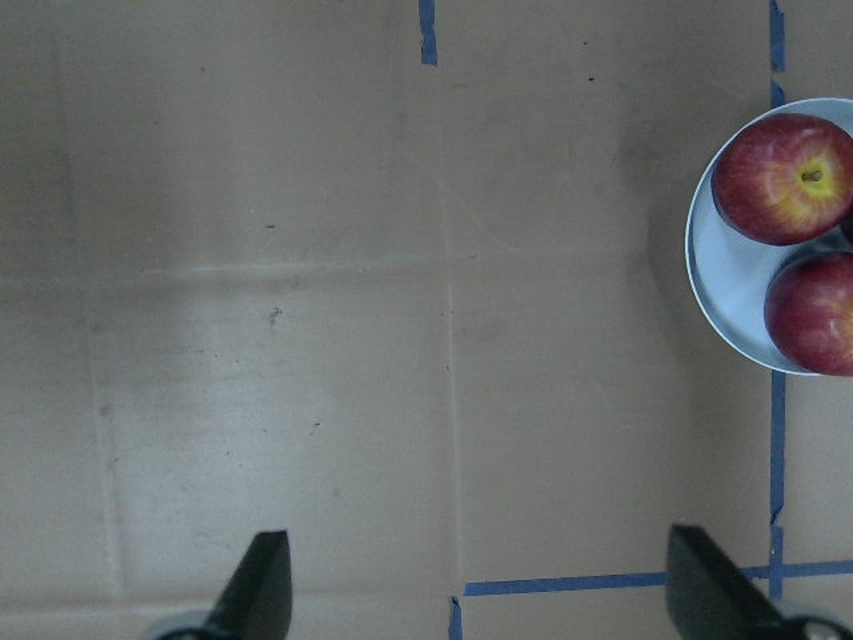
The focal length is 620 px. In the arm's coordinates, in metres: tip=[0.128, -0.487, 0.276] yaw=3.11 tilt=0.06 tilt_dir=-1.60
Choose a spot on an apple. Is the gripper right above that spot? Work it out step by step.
Apple: at (783, 174)
Spot straight below the gripper: (448, 389)
Error right in the image ~ 0.192 m
Error up in the image ~ 0.132 m
Image right, in the arm's axes = (cos(yaw), sin(yaw)) = (cos(3.11), sin(3.11)) = (-1.000, 0.032)
Image up, in the arm's axes = (-sin(yaw), cos(yaw)) = (-0.032, -1.000)
Move = error right * image right + error up * image up = 0.192 * (-1.000, 0.032) + 0.132 * (-0.032, -1.000) = (-0.196, -0.126) m
New position = tip + move = (0.128, -0.487) + (-0.196, -0.126) = (-0.068, -0.613) m
Length of the move = sqrt((-0.196)**2 + (-0.126)**2) = 0.233 m
Lined up (within 0.02 m)? 0.233 >= 0.02, so no
